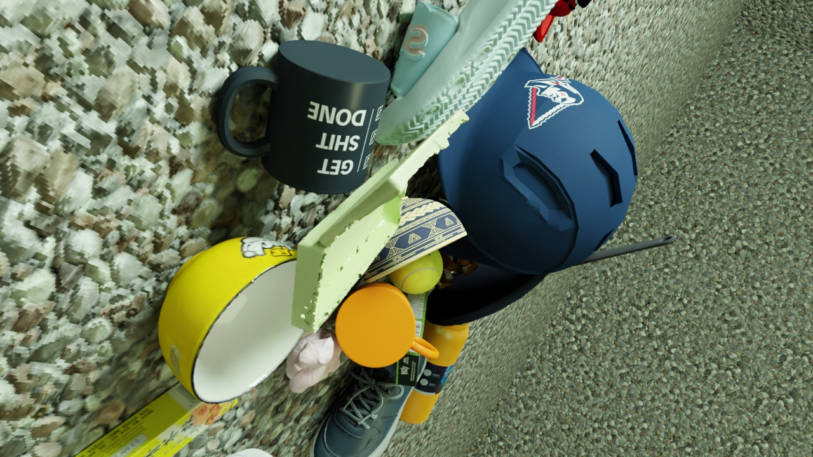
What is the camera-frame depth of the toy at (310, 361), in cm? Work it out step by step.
Edge pixels: (286, 375), (338, 343)
Physical span parallel to the image plane ≈ 6.3 cm
Span in pixels = √((338 - 286)² + (375 - 343)²) = 61 px
Focal length ≈ 580 px
Distance = focal length · physical span / span in pixels = 580 · 6.3 / 61 = 59.9 cm
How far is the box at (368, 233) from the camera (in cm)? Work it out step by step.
Edge pixels: (461, 110), (292, 323)
Physical span parallel to the image plane ≈ 20.0 cm
Span in pixels = √((461 - 292)² + (323 - 110)²) = 272 px
Distance = focal length · physical span / span in pixels = 580 · 20.0 / 272 = 42.6 cm
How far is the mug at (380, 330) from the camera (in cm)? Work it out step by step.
Edge pixels: (342, 351), (438, 351)
Physical span parallel to the image plane ≈ 9.9 cm
Span in pixels = 438 - 342 = 96 px
Distance = focal length · physical span / span in pixels = 580 · 9.9 / 96 = 59.8 cm
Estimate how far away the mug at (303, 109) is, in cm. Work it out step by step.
Edge pixels: (215, 109), (382, 109)
Physical span parallel to the image plane ≈ 10.7 cm
Span in pixels = 382 - 215 = 167 px
Distance = focal length · physical span / span in pixels = 580 · 10.7 / 167 = 37.2 cm
